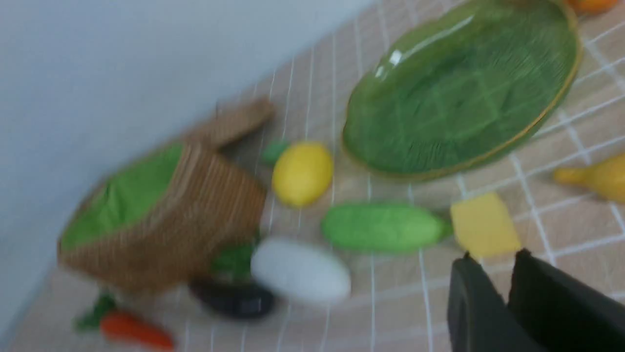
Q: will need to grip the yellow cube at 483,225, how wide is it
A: 43 mm
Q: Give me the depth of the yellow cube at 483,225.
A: 334 mm
